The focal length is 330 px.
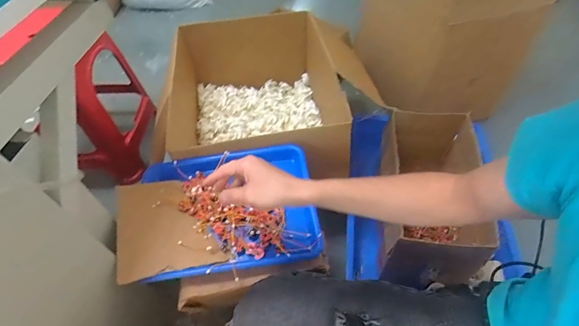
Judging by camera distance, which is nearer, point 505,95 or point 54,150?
point 54,150

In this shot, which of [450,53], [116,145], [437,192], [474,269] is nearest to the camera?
[437,192]

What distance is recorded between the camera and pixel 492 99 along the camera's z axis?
148.9cm

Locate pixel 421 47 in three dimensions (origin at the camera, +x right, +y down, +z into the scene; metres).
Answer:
(0.462, -0.407, 1.176)

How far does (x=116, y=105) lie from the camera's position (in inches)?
59.74

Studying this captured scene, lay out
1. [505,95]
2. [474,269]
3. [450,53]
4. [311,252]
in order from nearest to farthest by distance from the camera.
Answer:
[311,252], [474,269], [450,53], [505,95]

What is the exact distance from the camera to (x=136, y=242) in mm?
609

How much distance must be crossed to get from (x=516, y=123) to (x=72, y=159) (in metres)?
1.83

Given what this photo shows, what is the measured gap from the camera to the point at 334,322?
387 mm

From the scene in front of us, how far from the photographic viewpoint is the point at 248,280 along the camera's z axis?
570mm

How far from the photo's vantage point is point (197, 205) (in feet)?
2.10

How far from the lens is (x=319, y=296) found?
15.96 inches

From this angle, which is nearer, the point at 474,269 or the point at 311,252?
the point at 311,252

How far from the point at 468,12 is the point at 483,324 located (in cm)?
81.1

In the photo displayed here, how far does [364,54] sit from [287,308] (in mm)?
1267

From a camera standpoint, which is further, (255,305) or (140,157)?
(140,157)

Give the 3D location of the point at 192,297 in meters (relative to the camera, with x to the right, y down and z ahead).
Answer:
(-0.164, 0.228, 0.567)

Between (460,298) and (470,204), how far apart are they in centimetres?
17.4

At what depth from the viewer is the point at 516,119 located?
1.60 meters

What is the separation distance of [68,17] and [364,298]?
579 mm

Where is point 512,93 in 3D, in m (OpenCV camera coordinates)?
(1.000, -0.311, 1.503)

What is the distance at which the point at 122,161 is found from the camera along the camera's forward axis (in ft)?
3.53

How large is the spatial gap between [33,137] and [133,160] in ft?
2.23
